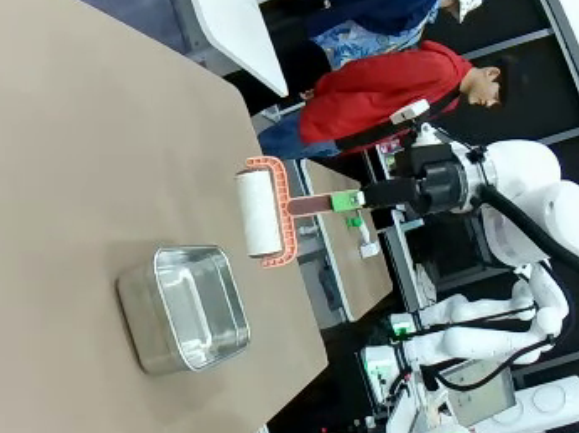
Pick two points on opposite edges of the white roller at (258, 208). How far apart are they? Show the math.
Physical size ≈ 10.2 cm
Opposite edges: (252, 171), (267, 255)
Size in the image = √((267 − 252)² + (255 − 171)²) = 85 px
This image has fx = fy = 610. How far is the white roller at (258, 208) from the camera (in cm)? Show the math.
Depth = focal length × physical size ÷ size in the image = 610 × 10.2 ÷ 85 = 73.2 cm
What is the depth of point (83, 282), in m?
0.55
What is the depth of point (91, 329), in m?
0.54
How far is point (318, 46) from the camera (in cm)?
259.4
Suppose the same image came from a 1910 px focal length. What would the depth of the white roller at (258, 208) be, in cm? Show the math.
Depth = focal length × physical size ÷ size in the image = 1910 × 10.2 ÷ 85 = 229.2 cm
